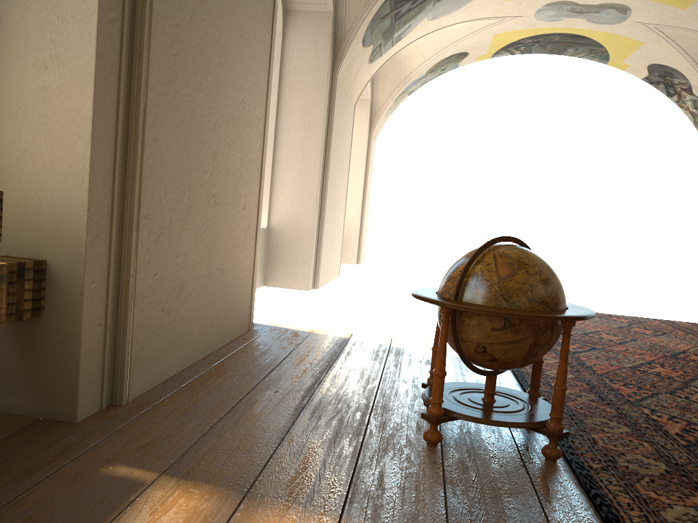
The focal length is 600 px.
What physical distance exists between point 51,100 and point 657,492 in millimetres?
4353

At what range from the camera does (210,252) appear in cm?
574

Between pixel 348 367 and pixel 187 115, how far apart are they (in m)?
2.79

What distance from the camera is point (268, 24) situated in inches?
271

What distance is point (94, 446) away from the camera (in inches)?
139

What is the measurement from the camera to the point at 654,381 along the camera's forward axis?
648cm

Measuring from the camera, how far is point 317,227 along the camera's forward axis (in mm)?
11841

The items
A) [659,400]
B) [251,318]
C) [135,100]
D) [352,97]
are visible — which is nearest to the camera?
[135,100]

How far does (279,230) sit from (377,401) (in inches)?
281

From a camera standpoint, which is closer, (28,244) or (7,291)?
(7,291)

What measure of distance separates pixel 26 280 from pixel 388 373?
337 cm

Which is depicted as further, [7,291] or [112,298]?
[112,298]

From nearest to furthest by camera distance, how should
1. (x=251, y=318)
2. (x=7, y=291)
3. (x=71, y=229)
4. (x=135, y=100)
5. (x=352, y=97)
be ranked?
(x=7, y=291)
(x=71, y=229)
(x=135, y=100)
(x=251, y=318)
(x=352, y=97)

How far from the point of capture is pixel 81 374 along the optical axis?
3877 millimetres

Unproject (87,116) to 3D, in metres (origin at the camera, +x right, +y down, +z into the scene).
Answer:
(-1.60, -0.96, 3.71)

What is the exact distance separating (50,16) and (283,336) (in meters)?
4.34

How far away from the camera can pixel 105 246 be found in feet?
13.1

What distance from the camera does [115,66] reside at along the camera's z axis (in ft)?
12.8

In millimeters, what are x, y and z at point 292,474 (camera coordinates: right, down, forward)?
(-316, 1134, 3400)

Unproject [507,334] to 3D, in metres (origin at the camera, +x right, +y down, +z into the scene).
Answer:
(1.03, 0.39, 3.92)

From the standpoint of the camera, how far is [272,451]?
146 inches

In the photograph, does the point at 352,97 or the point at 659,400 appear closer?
the point at 659,400

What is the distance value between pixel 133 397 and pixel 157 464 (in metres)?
1.19
